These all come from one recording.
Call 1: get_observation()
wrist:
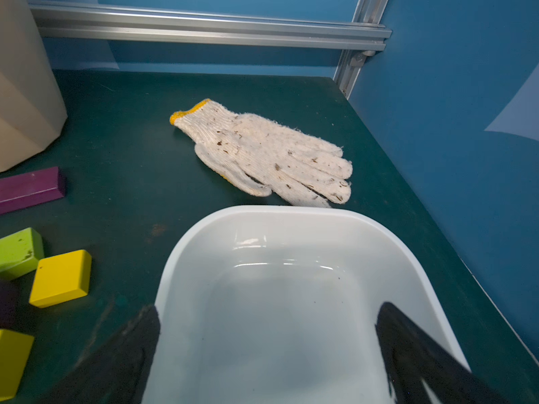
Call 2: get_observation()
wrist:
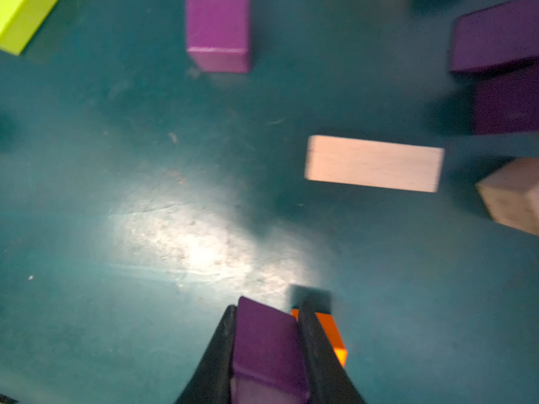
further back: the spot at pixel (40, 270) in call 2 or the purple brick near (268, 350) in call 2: spot at pixel (40, 270) in call 2
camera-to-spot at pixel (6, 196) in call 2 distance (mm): 142
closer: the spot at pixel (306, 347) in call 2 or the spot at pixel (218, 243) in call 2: spot at pixel (306, 347) in call 2
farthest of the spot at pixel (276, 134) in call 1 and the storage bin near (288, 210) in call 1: spot at pixel (276, 134) in call 1
